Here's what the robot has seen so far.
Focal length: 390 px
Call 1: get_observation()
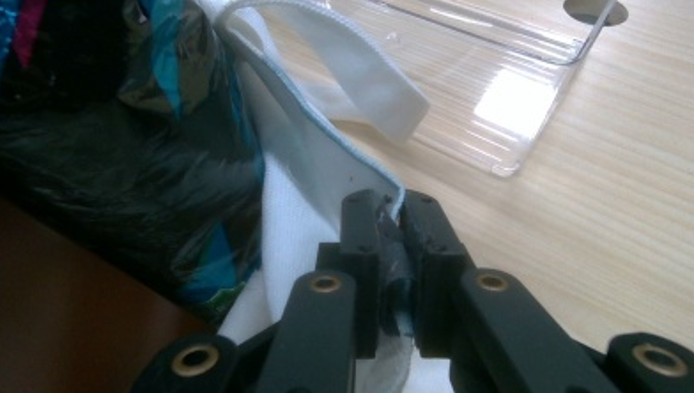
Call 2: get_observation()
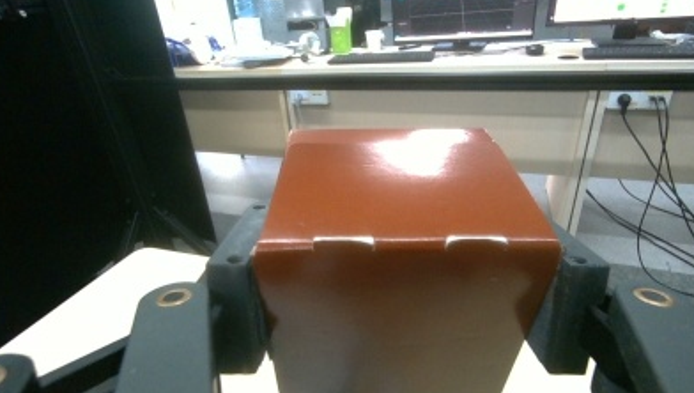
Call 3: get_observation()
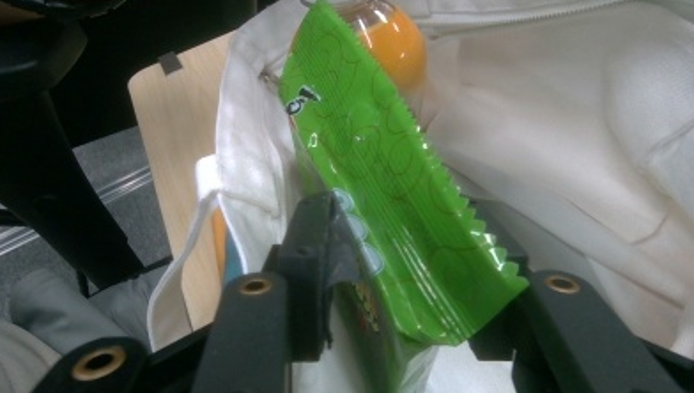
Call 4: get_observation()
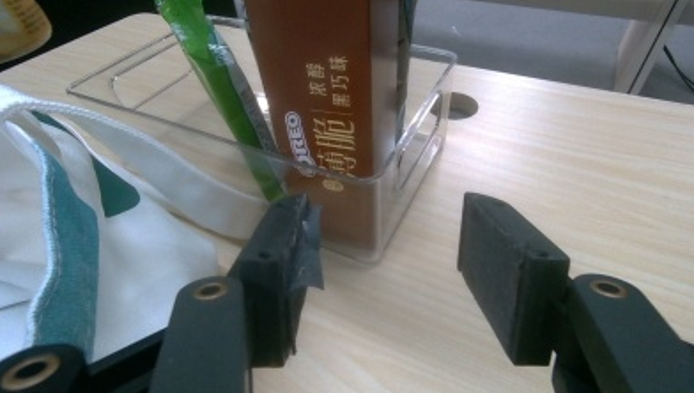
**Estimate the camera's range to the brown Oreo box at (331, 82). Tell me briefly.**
Approximately 16.9 centimeters.

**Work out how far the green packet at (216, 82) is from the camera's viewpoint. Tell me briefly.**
I'd say 19.8 centimeters.

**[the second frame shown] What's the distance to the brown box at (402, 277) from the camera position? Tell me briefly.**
Depth: 7.2 centimeters.

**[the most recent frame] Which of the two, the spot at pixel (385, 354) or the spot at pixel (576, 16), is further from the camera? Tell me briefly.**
The spot at pixel (576, 16) lies farther out.

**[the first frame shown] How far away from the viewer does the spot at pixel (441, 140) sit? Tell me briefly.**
Maybe 23.9 centimeters.

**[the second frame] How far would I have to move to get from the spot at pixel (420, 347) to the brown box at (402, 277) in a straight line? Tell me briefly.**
roughly 2.2 centimeters

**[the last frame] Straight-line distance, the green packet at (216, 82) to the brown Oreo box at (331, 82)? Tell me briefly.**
Best guess: 6.7 centimeters.

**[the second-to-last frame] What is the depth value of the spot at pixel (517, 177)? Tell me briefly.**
It's 24.2 centimeters away.

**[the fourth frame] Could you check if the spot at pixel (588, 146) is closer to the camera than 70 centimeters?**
Yes

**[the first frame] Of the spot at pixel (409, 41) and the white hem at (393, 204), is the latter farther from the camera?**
No

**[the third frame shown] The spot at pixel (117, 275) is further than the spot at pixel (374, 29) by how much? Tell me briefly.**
Approximately 30.6 centimeters.

